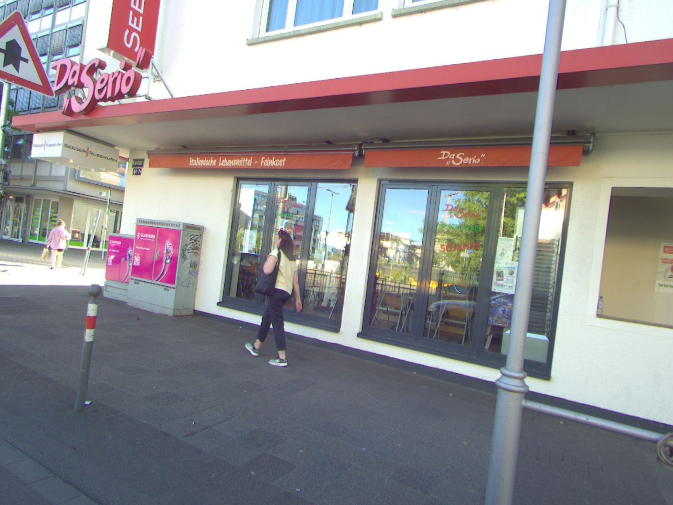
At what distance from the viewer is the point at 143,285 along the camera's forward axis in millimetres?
8231

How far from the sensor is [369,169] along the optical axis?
21.4 feet

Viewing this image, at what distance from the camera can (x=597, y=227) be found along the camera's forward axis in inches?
197

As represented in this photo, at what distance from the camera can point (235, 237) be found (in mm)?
7914

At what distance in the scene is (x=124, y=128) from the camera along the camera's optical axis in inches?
310

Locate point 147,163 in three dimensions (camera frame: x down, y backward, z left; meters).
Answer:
(-1.89, -9.26, 4.17)

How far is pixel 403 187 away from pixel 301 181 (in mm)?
1937

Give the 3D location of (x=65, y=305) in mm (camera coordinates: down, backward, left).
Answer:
(942, -7620, 4971)

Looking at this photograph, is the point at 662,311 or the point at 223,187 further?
the point at 223,187

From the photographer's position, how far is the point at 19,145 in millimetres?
28458

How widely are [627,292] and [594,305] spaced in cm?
209

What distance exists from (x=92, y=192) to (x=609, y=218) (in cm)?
2798

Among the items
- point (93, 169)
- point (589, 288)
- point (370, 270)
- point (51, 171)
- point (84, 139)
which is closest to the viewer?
point (589, 288)

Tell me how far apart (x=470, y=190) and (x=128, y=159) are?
29.1 feet

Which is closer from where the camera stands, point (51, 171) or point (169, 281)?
point (169, 281)

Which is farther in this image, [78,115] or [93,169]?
[93,169]

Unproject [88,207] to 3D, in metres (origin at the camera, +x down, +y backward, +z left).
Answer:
(-3.04, -29.29, 17.40)

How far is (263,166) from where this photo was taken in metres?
7.08

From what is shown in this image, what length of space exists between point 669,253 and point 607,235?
2252 millimetres

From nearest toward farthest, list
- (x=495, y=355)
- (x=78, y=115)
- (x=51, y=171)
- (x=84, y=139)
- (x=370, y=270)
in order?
(x=495, y=355) < (x=370, y=270) < (x=78, y=115) < (x=84, y=139) < (x=51, y=171)

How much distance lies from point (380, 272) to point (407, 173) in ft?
5.03

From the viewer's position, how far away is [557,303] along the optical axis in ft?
17.0

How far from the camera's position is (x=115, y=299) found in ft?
29.3
